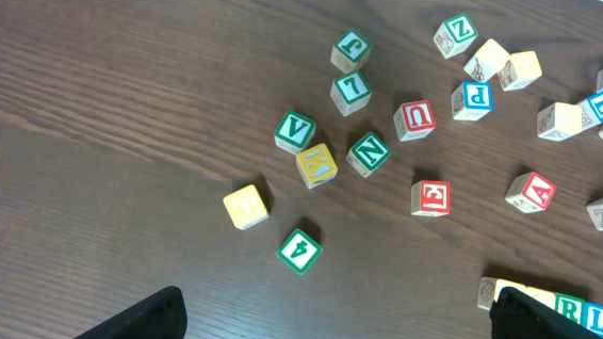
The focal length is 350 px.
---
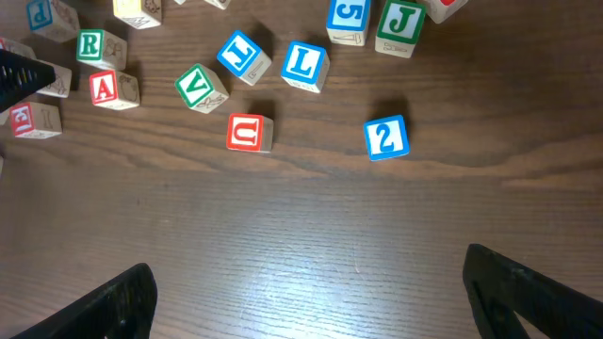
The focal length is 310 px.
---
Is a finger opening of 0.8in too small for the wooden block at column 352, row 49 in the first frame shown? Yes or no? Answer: yes
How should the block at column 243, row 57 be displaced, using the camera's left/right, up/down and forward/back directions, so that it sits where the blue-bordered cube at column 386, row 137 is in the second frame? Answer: right: 4.4in, down: 2.7in, back: 1.0in
